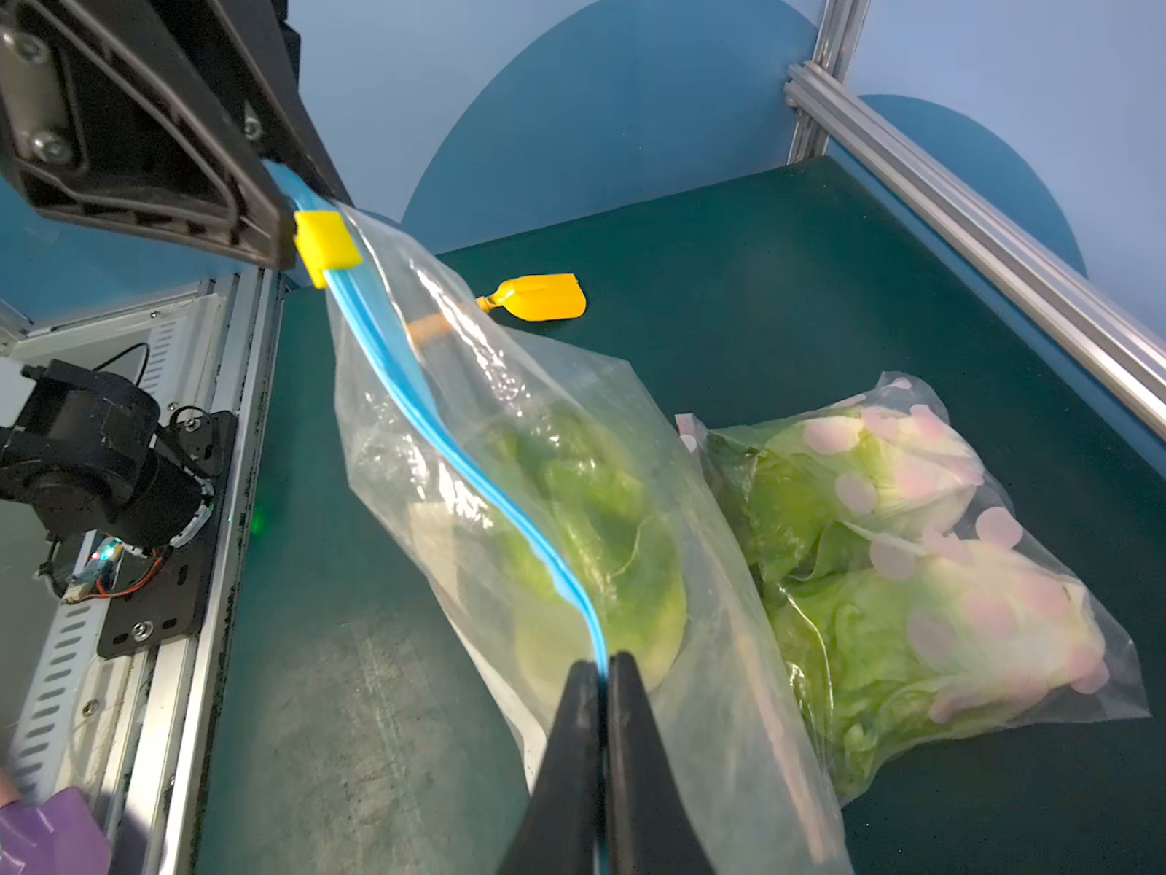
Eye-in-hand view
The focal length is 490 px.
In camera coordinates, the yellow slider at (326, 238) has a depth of 11 cm.
